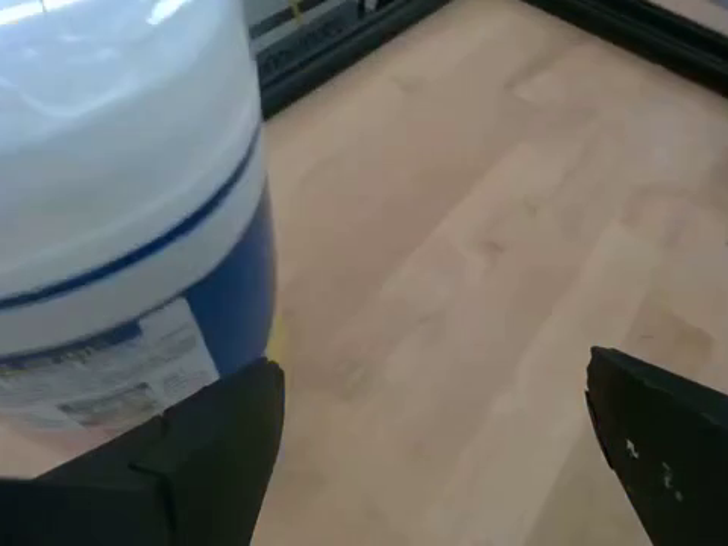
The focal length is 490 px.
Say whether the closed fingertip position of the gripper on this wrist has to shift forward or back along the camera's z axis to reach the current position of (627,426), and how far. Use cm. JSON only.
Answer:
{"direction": "back", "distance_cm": 2.3}

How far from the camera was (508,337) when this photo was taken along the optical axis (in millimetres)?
293

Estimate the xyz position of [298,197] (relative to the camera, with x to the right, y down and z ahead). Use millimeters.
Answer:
(-45, -52, 342)

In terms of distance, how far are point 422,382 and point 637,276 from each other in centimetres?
17.4

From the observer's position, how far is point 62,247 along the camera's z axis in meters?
0.08

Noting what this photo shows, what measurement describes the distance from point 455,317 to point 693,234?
0.21m

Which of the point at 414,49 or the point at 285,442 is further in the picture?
the point at 414,49

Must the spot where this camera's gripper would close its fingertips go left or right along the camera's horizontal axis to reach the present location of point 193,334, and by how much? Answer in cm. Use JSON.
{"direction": "left", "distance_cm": 5.6}

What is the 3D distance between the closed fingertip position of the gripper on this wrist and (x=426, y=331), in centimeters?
18.5

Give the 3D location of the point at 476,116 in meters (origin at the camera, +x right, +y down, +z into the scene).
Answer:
(0.095, -0.131, 0.408)

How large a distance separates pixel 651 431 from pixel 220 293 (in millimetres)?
94

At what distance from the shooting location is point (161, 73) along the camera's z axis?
0.08 metres

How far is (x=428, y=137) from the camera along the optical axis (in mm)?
388

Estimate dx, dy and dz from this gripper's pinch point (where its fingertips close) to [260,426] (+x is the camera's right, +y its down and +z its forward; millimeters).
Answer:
(-34, 8, -19)

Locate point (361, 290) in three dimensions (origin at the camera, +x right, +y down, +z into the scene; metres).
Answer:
(-0.001, 0.011, 0.304)

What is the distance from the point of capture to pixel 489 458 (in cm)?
25.2

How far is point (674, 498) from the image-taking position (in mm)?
74

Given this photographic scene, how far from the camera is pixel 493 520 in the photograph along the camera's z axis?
0.771 ft

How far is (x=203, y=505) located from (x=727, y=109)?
21.88 inches

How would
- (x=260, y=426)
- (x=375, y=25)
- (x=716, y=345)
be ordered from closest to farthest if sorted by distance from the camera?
1. (x=260, y=426)
2. (x=716, y=345)
3. (x=375, y=25)

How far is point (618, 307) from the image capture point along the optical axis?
311mm

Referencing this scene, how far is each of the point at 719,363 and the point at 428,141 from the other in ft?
0.82

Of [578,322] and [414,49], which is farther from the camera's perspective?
[414,49]

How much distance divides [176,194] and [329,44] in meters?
0.38

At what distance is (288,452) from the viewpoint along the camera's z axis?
24.7cm

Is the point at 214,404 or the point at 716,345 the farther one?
the point at 716,345

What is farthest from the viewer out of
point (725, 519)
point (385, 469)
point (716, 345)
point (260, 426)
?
point (716, 345)
